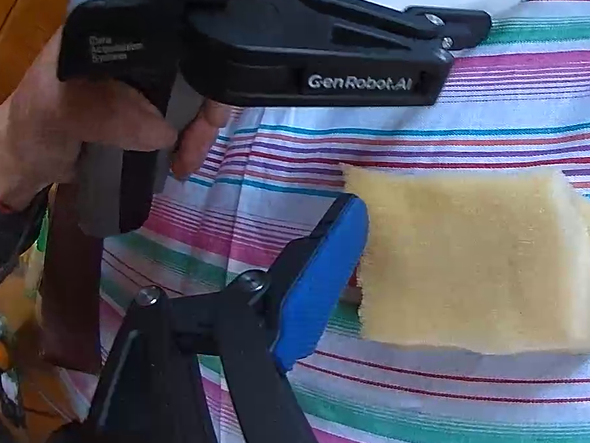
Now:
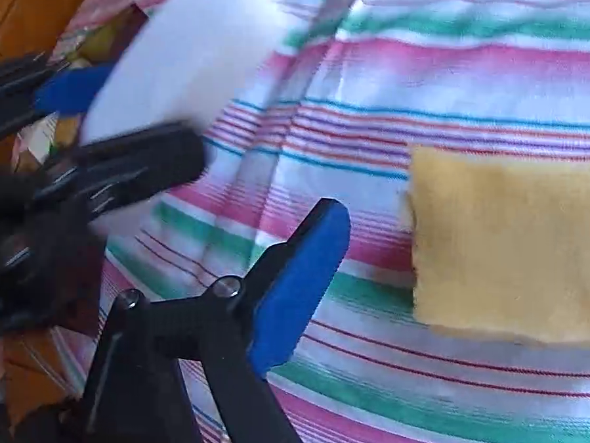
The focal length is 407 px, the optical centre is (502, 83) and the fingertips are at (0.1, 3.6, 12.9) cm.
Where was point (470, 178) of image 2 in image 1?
[409, 196]
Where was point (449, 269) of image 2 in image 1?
[394, 286]
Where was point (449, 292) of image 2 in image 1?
[395, 308]
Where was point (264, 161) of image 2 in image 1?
[230, 190]
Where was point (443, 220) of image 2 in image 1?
[385, 238]
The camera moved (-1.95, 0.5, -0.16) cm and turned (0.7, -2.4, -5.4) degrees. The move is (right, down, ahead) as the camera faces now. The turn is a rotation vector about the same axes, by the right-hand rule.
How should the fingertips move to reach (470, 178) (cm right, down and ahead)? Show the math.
Match in image 1: (409, 196)
Lens distortion: too large to triangulate
Depth by eye: about 12.5 cm
Right of the camera = (x - centre x) * depth / focal length = (470 - 502) * 12.5 / 407 = -1.0 cm
Down from the camera = (y - centre y) * depth / focal length = (178 - 83) * 12.5 / 407 = 2.9 cm
From the fingertips = (right, down, depth) - fingertips = (-1.0, 2.9, 12.5) - (0.1, 3.6, 12.9) = (-1.1, -0.7, -0.4) cm
Between the fingers? yes
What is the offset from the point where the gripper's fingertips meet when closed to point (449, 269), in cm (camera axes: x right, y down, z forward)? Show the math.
Match in image 1: (394, 286)
Lens distortion: too large to triangulate
Depth by eye: about 11.6 cm
Right of the camera: about -1.6 cm
Down from the camera: about 5.8 cm
From the fingertips = (right, down, depth) - fingertips = (-1.6, 5.8, 11.6) - (0.1, 3.6, 12.9) = (-1.7, 2.2, -1.3) cm
Between the fingers? maybe
